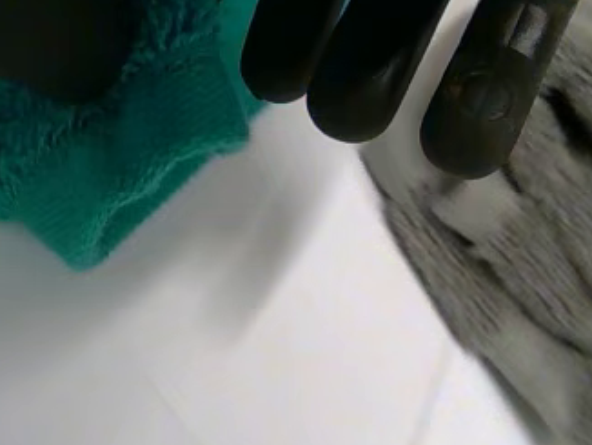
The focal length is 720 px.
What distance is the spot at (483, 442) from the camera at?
0.215 m
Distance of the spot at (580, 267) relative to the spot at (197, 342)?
0.118 m
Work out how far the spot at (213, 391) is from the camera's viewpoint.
0.148 m
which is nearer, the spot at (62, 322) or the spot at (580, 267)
the spot at (62, 322)
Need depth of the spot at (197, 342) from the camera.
0.150 m
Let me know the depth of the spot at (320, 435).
0.166 m
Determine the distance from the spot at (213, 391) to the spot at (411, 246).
0.090 m
